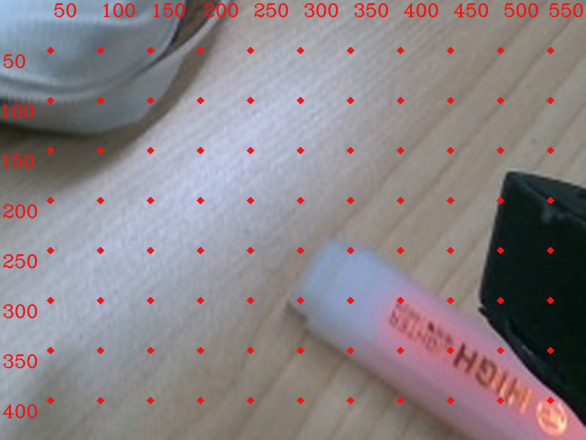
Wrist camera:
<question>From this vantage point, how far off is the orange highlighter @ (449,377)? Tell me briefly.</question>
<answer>About 151 mm from the camera.</answer>
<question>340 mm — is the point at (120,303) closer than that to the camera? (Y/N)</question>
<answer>Y.</answer>
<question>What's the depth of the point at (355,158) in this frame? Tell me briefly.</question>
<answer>184 mm from the camera.</answer>
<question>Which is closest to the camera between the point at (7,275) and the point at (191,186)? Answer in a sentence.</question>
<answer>The nearer one is the point at (7,275).</answer>
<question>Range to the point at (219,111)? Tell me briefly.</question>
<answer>Around 179 mm.</answer>
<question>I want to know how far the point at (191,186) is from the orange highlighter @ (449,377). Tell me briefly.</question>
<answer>81 mm or so.</answer>
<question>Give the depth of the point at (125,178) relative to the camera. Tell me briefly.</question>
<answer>163 mm, roughly.</answer>
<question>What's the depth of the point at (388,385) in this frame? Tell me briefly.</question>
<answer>Depth: 160 mm.</answer>
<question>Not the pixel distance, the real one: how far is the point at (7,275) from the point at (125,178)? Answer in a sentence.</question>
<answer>My estimate is 42 mm.</answer>
